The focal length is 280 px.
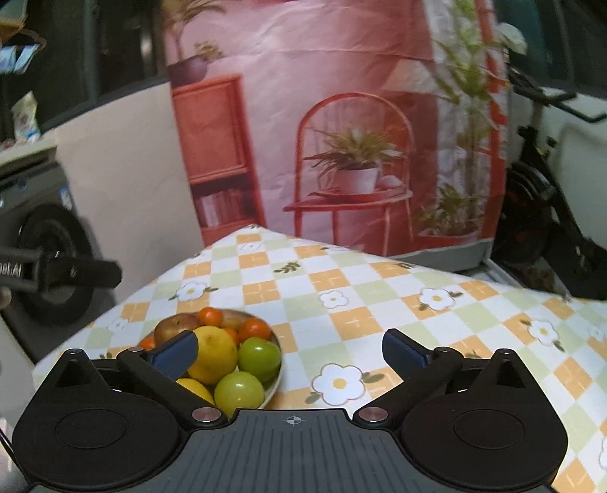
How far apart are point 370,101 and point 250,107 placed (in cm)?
36.8

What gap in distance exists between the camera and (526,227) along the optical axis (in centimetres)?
92.8

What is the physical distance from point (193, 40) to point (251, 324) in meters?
0.79

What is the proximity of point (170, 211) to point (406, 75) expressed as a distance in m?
1.05

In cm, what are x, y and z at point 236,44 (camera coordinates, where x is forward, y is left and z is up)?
(61.1, 15.5, 62.9)

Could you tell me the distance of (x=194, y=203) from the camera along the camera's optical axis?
82.4 centimetres

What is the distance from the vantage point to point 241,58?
635 mm

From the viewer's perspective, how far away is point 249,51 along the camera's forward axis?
62.9 cm

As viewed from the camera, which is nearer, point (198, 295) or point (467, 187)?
point (198, 295)

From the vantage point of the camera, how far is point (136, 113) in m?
0.90

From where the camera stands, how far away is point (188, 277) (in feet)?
1.67

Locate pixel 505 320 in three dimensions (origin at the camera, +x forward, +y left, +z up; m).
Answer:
(0.308, -0.303, -0.077)

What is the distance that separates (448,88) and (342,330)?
94.0 centimetres

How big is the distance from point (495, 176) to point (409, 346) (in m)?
1.22

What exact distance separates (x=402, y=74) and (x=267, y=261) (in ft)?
2.46

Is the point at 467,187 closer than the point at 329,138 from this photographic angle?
No

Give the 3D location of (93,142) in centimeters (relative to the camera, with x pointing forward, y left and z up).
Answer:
(91.3, 84.8, 53.2)

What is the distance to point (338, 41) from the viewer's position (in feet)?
2.10

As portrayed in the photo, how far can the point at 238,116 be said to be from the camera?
0.72 meters

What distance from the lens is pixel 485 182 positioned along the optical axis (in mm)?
926

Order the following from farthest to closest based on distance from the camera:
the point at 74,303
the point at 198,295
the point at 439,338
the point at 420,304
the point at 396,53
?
the point at 74,303 > the point at 396,53 > the point at 198,295 > the point at 420,304 > the point at 439,338

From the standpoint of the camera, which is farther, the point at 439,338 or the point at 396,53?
the point at 396,53

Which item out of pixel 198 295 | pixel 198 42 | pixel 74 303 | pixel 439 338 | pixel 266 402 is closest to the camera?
pixel 266 402
